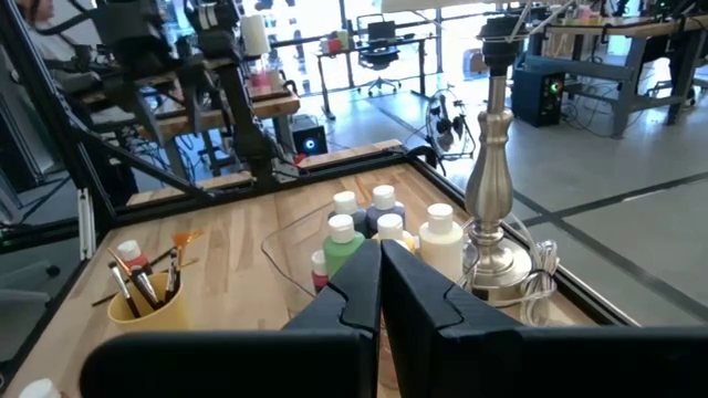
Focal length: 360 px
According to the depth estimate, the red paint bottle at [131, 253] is 54 cm from the camera.
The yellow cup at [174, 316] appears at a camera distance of 41 cm.
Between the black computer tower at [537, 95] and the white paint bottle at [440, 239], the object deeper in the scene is the black computer tower.
